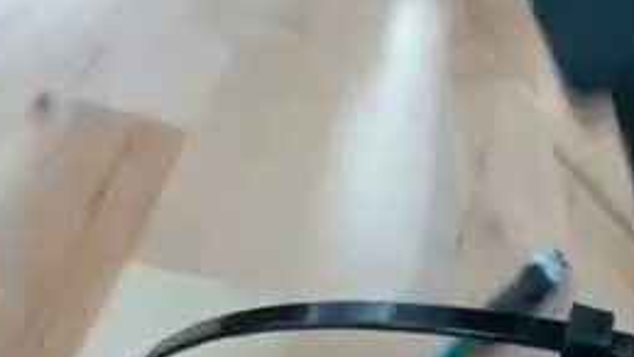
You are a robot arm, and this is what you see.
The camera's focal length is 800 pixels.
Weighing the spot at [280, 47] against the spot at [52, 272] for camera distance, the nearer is the spot at [52, 272].
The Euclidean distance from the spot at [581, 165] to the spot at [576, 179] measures 14 millimeters.
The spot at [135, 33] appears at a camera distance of 338 millimeters.
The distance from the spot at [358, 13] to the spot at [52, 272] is 234 millimeters.
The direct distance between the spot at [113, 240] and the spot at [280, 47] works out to 149 millimeters.
